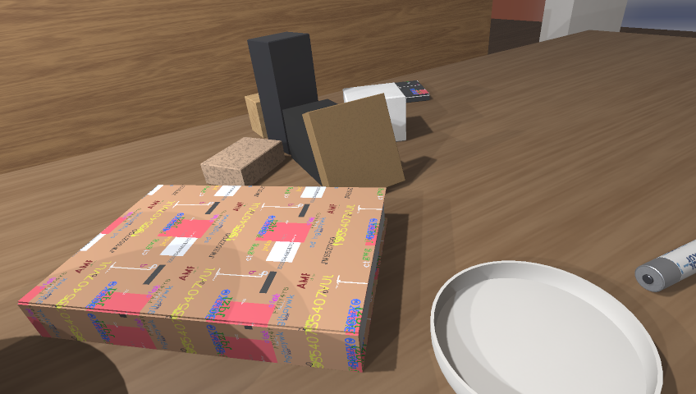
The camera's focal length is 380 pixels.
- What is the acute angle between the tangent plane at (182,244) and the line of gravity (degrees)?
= 90
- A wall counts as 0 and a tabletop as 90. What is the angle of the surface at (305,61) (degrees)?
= 0
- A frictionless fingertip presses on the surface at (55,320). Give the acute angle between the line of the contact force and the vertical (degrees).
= 90
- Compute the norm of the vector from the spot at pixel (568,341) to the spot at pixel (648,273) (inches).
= 2.5
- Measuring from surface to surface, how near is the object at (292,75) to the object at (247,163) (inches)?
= 0.4
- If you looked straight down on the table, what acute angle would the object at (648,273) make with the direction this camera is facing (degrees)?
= 70
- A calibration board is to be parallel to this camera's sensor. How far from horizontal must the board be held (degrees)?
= 59
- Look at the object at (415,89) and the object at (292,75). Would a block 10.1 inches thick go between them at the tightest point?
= No.
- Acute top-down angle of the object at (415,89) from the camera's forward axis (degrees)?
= 1
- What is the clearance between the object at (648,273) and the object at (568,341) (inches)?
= 1.2
